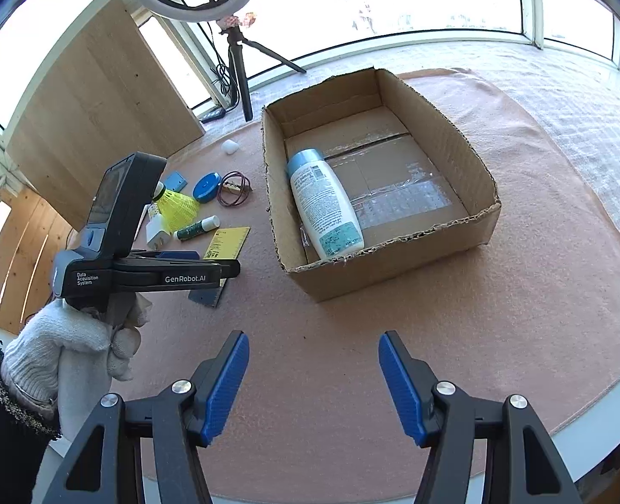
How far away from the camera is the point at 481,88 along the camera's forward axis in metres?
0.293

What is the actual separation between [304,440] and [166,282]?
0.526 feet

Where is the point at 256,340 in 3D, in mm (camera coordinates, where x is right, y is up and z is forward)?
(-48, -80, 225)

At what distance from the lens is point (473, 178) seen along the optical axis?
0.179 meters

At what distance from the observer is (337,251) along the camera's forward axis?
0.675 feet

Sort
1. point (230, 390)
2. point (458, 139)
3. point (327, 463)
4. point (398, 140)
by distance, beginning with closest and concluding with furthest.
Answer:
point (230, 390) → point (327, 463) → point (458, 139) → point (398, 140)

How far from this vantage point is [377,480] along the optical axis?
0.442 feet

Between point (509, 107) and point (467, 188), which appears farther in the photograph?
point (509, 107)

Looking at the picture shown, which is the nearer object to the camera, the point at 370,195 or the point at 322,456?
the point at 322,456

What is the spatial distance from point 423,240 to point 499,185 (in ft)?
0.492

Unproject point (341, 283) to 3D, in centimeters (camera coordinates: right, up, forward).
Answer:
(2.4, -2.3, 19.4)

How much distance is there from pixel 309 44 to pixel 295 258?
0.561 metres

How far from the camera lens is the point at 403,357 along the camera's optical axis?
0.285 ft

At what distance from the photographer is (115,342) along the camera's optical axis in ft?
0.487

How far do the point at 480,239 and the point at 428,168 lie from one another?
106mm

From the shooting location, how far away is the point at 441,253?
0.182 meters

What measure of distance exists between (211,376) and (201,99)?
671 mm

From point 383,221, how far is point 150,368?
1.008ft

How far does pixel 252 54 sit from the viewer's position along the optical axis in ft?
1.557

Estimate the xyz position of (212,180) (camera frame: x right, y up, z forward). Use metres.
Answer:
(-0.140, 0.104, 0.351)

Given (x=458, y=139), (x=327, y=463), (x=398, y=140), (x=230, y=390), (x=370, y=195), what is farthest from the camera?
(x=398, y=140)

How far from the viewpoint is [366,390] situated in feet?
0.574

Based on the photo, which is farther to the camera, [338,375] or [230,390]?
[338,375]
